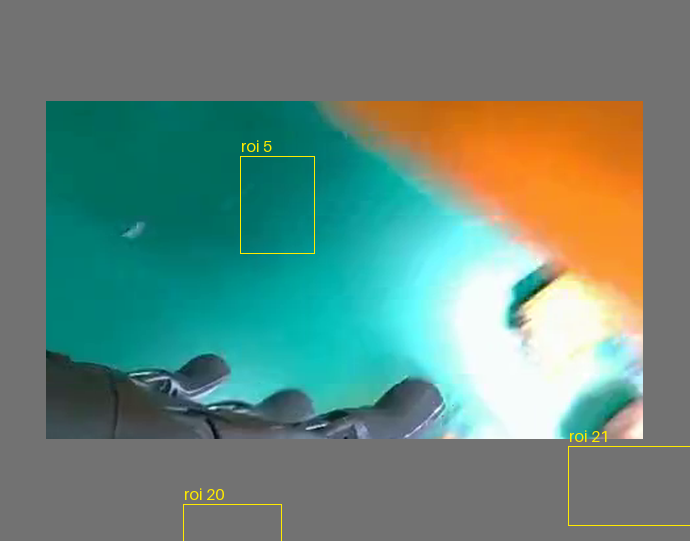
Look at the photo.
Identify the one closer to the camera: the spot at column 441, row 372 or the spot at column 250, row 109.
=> spot at column 250, row 109
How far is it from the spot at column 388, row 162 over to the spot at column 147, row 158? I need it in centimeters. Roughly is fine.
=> 11
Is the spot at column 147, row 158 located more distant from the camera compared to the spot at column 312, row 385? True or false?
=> False
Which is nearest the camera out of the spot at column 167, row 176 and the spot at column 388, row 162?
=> spot at column 167, row 176
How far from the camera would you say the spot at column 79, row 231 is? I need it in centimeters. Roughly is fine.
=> 21
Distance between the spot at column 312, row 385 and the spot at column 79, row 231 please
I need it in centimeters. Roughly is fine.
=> 18
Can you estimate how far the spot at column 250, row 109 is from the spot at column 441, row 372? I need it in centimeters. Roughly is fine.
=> 26
